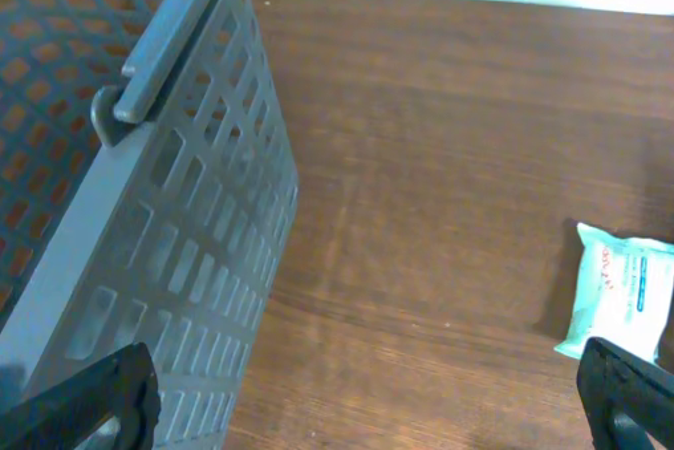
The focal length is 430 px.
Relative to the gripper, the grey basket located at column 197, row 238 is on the left.
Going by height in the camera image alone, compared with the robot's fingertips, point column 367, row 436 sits lower.
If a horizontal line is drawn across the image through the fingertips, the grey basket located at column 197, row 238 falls above it.
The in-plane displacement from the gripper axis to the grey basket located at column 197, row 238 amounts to 9 cm left and 4 cm down.
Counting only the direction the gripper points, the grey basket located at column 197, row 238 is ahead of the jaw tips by 13 cm.
